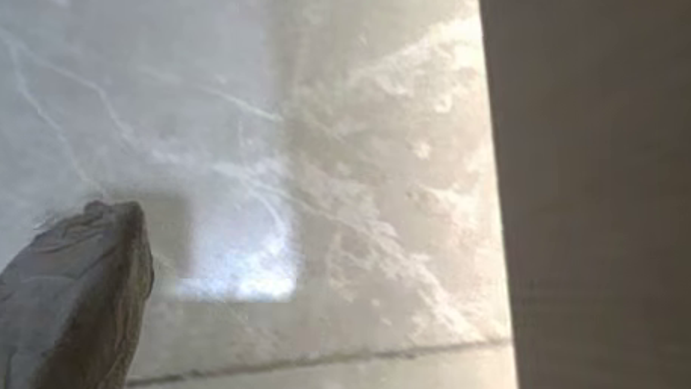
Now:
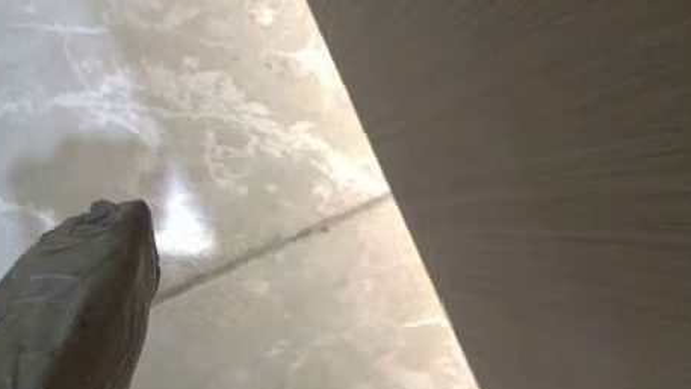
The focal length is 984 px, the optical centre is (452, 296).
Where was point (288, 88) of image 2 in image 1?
[420, 219]
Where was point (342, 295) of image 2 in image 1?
out of view
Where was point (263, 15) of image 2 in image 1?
[420, 149]
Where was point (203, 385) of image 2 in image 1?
out of view
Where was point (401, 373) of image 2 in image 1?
out of view
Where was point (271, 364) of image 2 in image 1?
out of view
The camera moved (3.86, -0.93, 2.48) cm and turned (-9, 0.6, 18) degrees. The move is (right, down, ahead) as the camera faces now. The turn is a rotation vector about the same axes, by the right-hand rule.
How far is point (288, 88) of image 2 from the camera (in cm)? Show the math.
Match in image 1: (420, 219)
Lens distortion: small
With the camera's turn undone = (420, 219) rotated by (9, -0.6, -18) degrees = (362, 79)
Shift in x = 362 − 288 = 74 px
Pixels from centre = 362 − 452 = -90 px
Depth = (focal length × move right − pixels from centre × move ahead) ÷ shift = (984 × 3.86 − (-90) × 2.48) ÷ 74 = (3798.24 − (-223.2)) ÷ 74 = 4021.44 ÷ 74 = 54.3 cm
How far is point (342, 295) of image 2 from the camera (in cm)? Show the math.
Match in image 1: out of view, so can't triangulate
Depth by eye ≈ 54.8 cm
